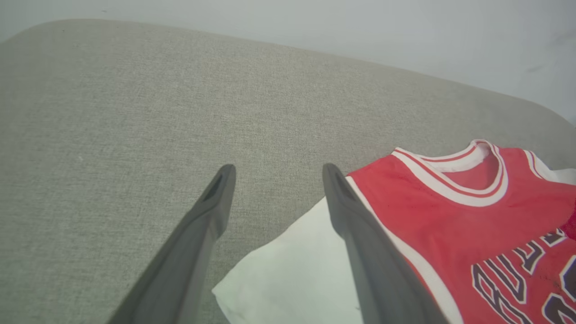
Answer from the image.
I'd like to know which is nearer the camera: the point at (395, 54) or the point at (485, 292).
the point at (485, 292)
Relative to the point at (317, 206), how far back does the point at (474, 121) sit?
14.6cm
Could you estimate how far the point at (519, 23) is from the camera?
49.2cm
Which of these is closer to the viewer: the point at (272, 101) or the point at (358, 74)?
the point at (272, 101)
